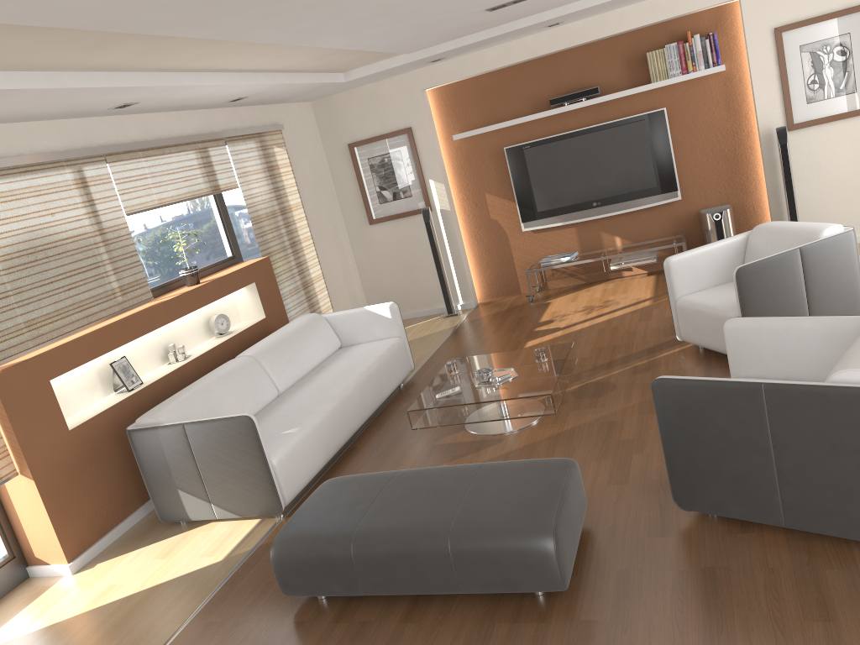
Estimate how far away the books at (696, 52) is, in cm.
678.2
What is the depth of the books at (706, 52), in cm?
675.8
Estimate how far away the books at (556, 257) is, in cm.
757.4
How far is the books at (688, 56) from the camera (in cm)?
679.8
